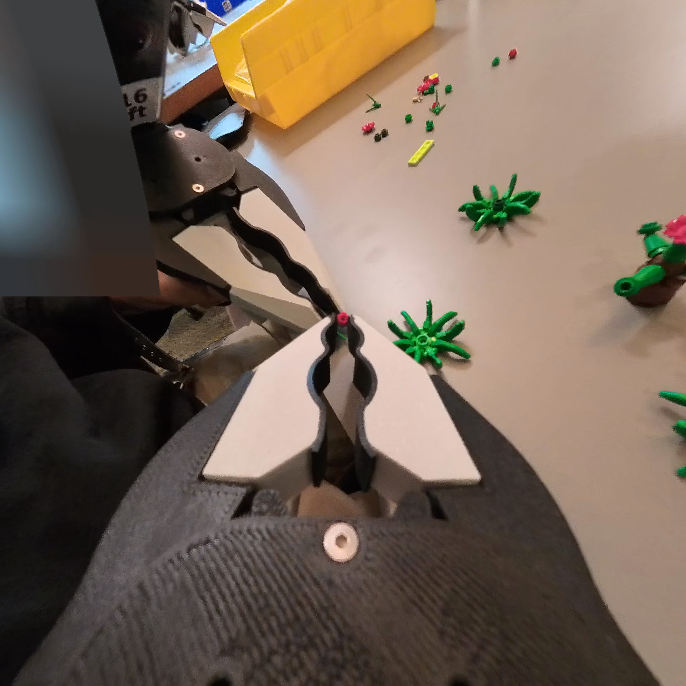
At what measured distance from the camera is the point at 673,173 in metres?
0.157

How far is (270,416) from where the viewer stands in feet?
0.259

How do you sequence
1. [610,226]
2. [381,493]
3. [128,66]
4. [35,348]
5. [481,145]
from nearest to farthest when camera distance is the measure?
[381,493]
[128,66]
[610,226]
[35,348]
[481,145]

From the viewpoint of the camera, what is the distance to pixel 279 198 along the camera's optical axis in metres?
0.182

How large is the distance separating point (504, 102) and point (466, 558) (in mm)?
342

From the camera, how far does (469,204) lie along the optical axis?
0.191 metres

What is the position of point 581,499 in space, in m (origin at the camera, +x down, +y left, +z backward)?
(0.056, -0.086, -0.104)

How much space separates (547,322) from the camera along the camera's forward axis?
140 millimetres

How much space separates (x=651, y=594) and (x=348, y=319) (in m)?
0.135

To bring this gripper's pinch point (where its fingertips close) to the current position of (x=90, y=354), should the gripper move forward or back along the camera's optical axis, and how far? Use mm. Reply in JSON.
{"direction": "forward", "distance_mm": 91}

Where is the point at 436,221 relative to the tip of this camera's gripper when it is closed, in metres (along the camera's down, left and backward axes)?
(-0.073, -0.067, -0.053)

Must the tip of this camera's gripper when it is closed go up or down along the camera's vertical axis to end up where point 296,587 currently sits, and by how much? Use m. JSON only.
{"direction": "down", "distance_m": 0.052}

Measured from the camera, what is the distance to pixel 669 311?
0.124 meters

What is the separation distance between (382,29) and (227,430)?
54.8 centimetres

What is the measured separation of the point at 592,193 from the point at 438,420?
0.188 meters

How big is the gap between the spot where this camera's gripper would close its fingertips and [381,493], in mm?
95

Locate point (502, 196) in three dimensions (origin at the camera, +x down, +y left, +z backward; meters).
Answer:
(-0.095, -0.103, -0.186)

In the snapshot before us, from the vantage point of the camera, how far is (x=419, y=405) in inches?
3.24

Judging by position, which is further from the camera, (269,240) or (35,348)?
(35,348)

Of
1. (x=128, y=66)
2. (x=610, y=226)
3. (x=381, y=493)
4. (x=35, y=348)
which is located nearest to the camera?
(x=381, y=493)

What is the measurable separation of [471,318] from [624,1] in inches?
14.71

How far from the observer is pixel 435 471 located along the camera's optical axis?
0.065 meters

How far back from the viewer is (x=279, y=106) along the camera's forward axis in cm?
39.0

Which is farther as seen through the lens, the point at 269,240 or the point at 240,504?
the point at 269,240

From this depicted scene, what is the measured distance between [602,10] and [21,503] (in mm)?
561

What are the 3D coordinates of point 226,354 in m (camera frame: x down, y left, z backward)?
(0.011, 0.112, -0.275)

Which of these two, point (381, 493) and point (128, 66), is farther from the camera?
point (128, 66)
